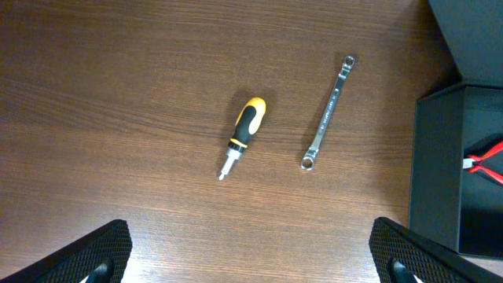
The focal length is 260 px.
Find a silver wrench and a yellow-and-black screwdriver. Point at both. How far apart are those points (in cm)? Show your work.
Silver wrench: pixel (348, 63), depth ≈ 35.4 cm
Yellow-and-black screwdriver: pixel (248, 121), depth ≈ 32.7 cm
Offset in the image plane ≈ 16.2 cm
Depth offset = 35.4 - 32.7 = 2.7 cm
Total distance = sqrt(offset in the image plane^2 + depth offset^2) = sqrt(16.2^2 + 2.7^2) = 16.4 cm
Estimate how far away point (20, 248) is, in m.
0.354
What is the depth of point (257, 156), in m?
0.353
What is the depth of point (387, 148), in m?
0.348
